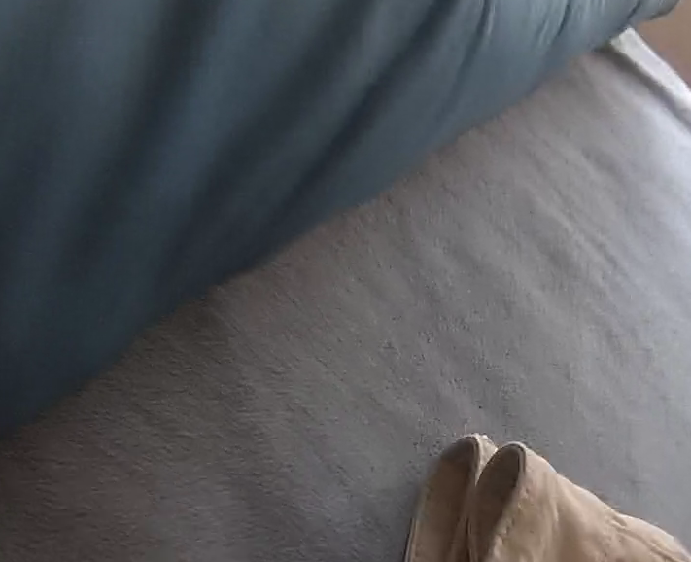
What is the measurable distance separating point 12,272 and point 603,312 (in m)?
0.30

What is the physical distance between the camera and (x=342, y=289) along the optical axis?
252 millimetres

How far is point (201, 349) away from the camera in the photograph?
0.681 ft

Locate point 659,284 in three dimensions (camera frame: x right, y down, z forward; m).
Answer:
(0.182, -0.002, 0.401)

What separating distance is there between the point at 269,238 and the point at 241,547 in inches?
3.07

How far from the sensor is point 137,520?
167 mm

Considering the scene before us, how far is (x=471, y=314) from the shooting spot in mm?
282

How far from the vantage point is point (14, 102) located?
79 mm

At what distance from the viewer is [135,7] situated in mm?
93

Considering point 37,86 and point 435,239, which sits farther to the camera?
point 435,239

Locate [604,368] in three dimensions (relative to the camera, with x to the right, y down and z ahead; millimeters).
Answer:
(116, 38, 314)

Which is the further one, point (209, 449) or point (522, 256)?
point (522, 256)

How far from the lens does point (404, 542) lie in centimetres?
19.9

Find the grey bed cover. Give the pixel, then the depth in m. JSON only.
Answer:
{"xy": [566, 312], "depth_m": 0.322}

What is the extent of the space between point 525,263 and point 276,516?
7.38 inches

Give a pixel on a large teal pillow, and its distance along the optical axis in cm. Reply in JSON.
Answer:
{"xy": [99, 79], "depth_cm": 9.2}

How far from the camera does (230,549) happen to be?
17.4 cm

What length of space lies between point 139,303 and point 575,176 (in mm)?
338

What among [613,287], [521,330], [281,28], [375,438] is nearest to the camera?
[281,28]
